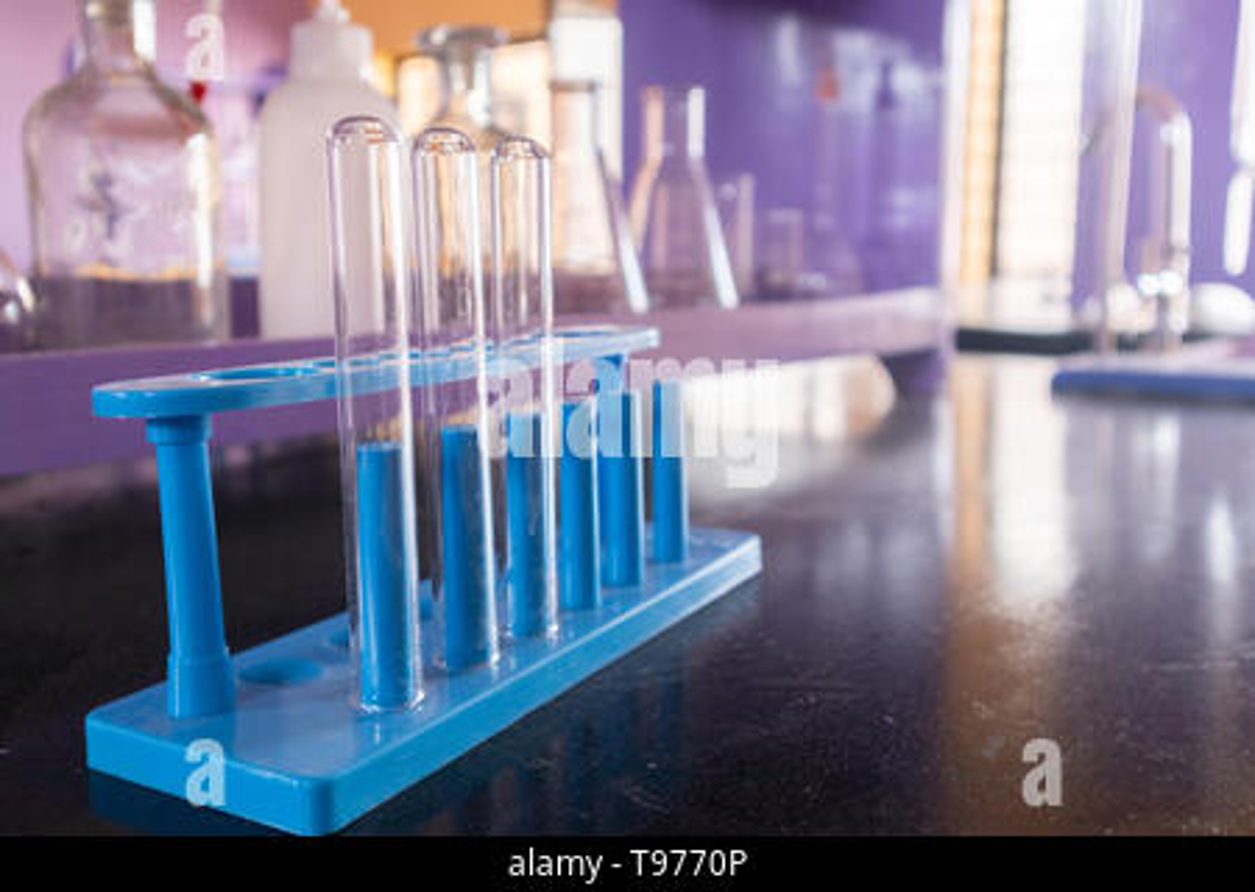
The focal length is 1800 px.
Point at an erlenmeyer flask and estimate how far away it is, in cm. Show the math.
Position in the image: (589, 213)
Edges: (567, 82), (603, 310)
Size in the image = sqrt((603 - 567)**2 + (310 - 82)**2) = 231 px
Physical size ~ 12.0 cm
Depth = focal length * physical size / size in the image = 1800 * 12.0 / 231 = 93.5 cm
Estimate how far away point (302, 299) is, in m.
0.750
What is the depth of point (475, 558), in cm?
49.3
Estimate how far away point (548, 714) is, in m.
0.501
